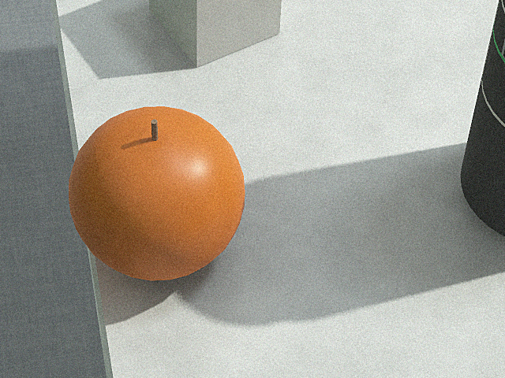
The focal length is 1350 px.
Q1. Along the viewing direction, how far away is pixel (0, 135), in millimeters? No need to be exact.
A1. Its depth is about 1452 mm.

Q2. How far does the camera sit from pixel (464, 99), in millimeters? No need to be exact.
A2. Estimated at 661 mm.

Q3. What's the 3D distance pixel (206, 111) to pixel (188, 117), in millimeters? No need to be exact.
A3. Close to 90 mm.

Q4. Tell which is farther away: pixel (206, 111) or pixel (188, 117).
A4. My answer is pixel (206, 111).

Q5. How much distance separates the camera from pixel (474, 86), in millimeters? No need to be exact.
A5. It's roughly 667 mm from the lens.

